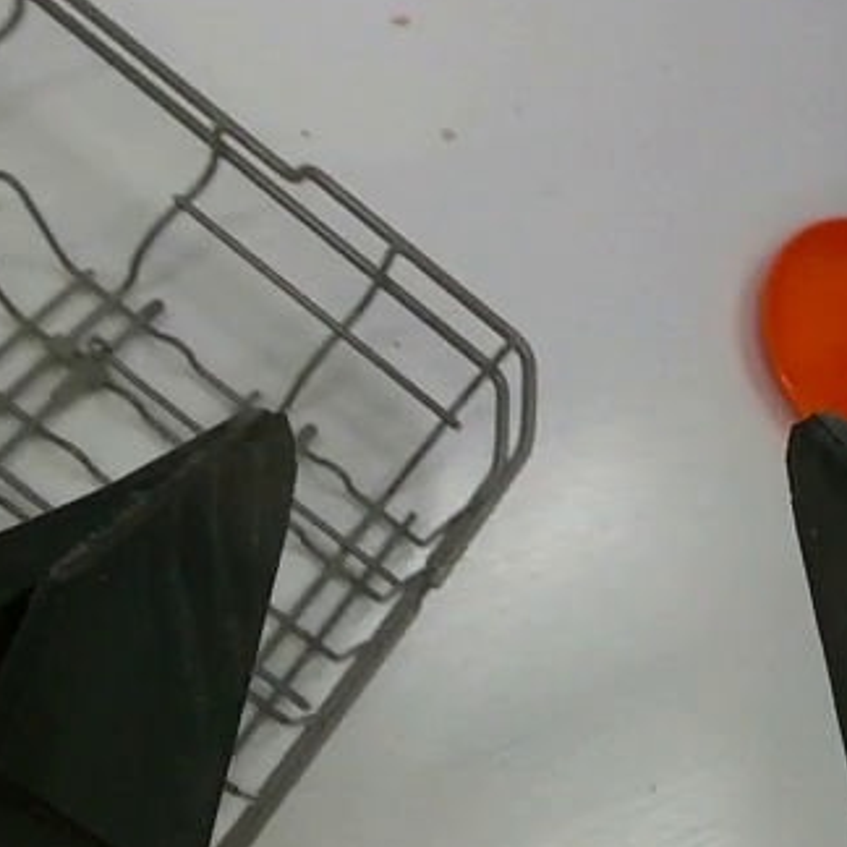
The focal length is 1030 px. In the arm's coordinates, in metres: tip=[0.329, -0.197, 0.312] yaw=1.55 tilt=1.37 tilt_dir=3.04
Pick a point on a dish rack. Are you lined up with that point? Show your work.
Dish rack: pixel (24, 236)
Spot straight below the gripper: (285, 674)
Error right in the image ≈ -0.128 m
Error up in the image ≈ 0.165 m
Image right, in the arm's axes = (cos(yaw), sin(yaw)) = (cos(1.55), sin(1.55)) = (0.021, 1.000)
Image up, in the arm's axes = (-sin(yaw), cos(yaw)) = (-1.000, 0.021)
Move = error right * image right + error up * image up = -0.128 * (0.021, 1.000) + 0.165 * (-1.000, 0.021) = (-0.168, -0.125) m
Target = tip + move = (0.329, -0.197) + (-0.168, -0.125) = (0.161, -0.322) m
Length of the move = sqrt((-0.168)^2 + (-0.125)^2) = 0.209 m
Lined up (within 0.02 m)? 0.209 >= 0.02, so no
